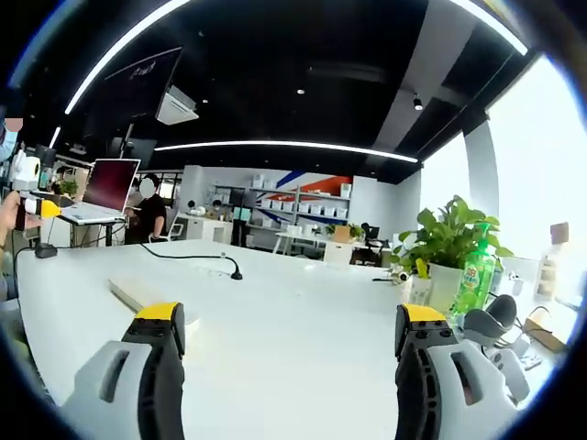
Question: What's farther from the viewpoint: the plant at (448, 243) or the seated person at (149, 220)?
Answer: the seated person

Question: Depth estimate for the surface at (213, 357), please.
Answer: 0.6 ft

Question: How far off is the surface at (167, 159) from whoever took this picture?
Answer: 17.0 ft

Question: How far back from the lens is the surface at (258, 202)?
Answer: 18.0 ft

